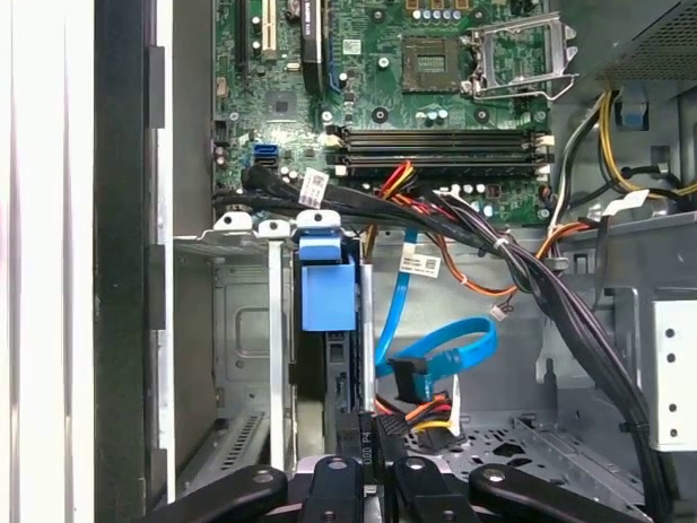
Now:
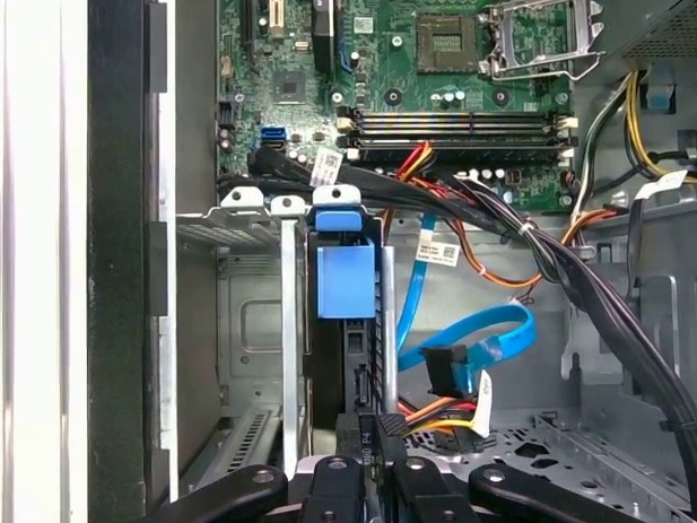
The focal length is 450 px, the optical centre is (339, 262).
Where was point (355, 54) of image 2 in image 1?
[343, 75]
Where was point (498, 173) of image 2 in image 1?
[479, 188]
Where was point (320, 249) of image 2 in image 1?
[304, 267]
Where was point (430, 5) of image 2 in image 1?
[415, 27]
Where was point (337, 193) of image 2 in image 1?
[319, 217]
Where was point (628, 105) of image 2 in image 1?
[602, 124]
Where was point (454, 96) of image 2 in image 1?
[437, 114]
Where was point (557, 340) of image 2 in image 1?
[535, 345]
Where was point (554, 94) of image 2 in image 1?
[532, 112]
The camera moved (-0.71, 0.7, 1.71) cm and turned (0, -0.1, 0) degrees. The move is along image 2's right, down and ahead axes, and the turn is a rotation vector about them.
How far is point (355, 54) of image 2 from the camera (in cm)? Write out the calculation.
Match in image 1: (343, 75)
Lens distortion: small
With the camera's turn undone = (343, 75) rotated by (0, 0.1, 0) degrees = (344, 75)
Disparity in y = 75 − 54 = 21 px
Pixels from centre = 75 − 262 = -187 px
Depth = (focal length × move down − pixels from centre × move ahead) / disparity = (450 × 0.7 − (-187) × 1.71) / 21 = (315 − (-319.77)) / 21 = 634.77 / 21 = 30.2 cm
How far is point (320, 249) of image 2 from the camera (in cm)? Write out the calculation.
Match in image 1: (304, 267)
Lens distortion: small
With the camera's turn undone = (304, 267) rotated by (0, 0.1, 0) degrees = (305, 267)
Disparity in y = 267 − 249 = 18 px
Pixels from centre = 267 − 262 = 5 px
Depth = (focal length × move down − pixels from centre × move ahead) / disparity = (450 × 0.7 − 5 × 1.71) / 18 = (315 − 8.55) / 18 = 306.45 / 18 = 17.0 cm
